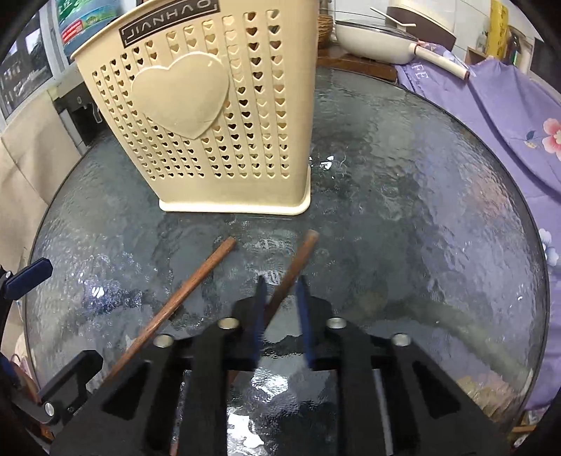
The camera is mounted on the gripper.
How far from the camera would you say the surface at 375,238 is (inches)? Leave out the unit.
5.9
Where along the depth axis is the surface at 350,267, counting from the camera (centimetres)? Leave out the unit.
13.9
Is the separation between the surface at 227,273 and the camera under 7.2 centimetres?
no
